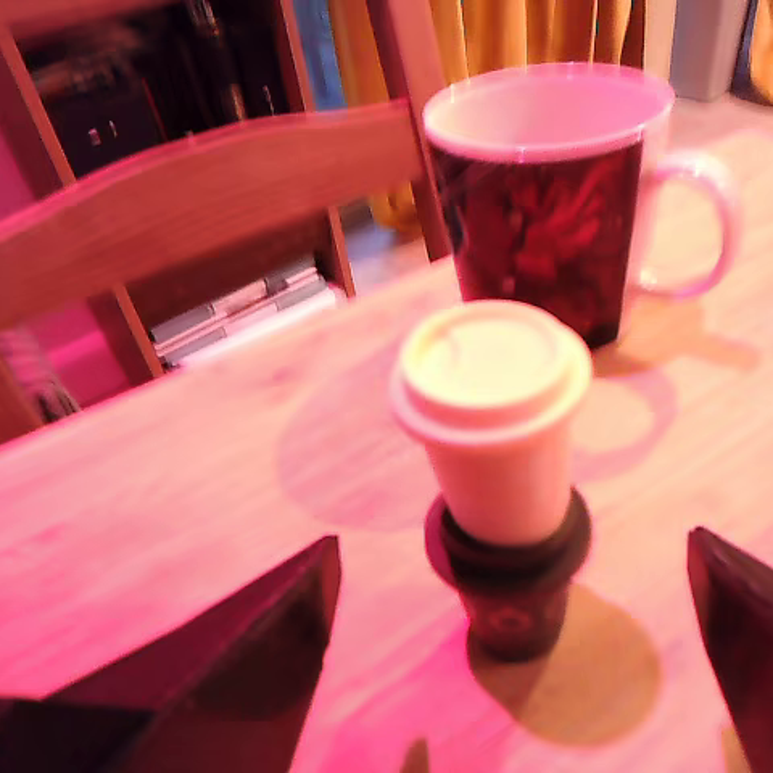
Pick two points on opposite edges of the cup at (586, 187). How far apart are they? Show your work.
Physical span ≈ 10.2 cm
Edges: (559, 65), (619, 334)
Span in pixels = sqrt((619 - 559)^2 + (334 - 65)^2) = 276 px
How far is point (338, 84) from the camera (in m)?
1.69
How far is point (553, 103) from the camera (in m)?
0.27
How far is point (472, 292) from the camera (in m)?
0.26
